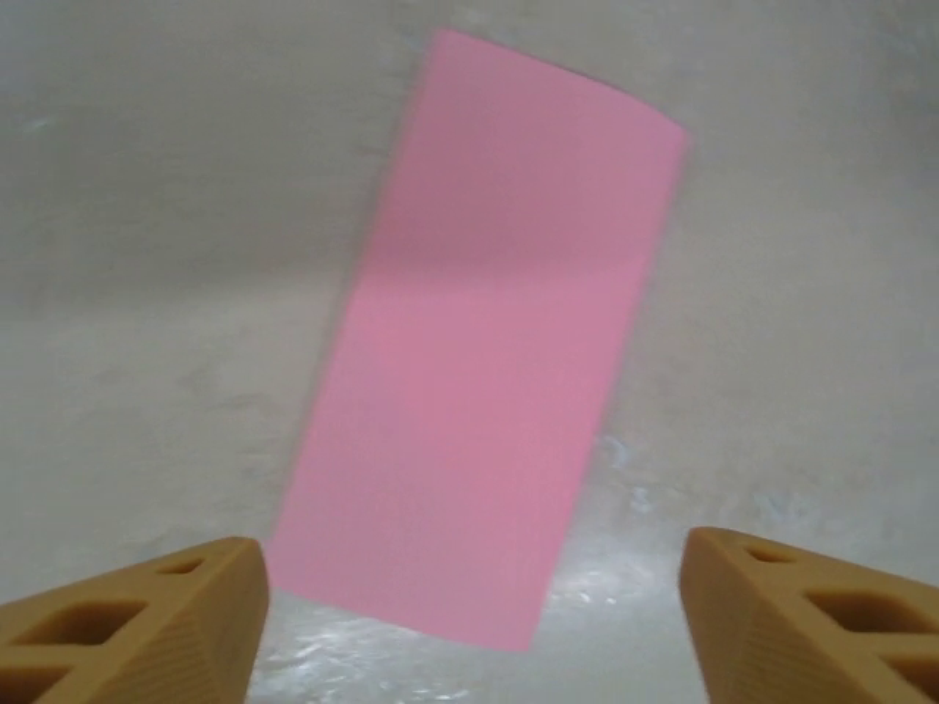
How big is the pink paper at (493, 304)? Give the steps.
True size ≈ 20.3 cm
Endpoints: (391, 621), (568, 72)
Size in the image = √((568 − 391)² + (621 − 72)²) = 577 px
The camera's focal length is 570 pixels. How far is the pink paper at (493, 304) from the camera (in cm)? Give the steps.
Depth = focal length × true size / size in the image = 570 × 20.3 / 577 = 20.1 cm
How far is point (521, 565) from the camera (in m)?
0.207
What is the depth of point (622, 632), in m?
0.216
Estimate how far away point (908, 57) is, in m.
0.226
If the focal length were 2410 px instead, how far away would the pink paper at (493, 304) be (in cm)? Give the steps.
Depth = focal length × true size / size in the image = 2410 × 20.3 / 577 = 84.8 cm
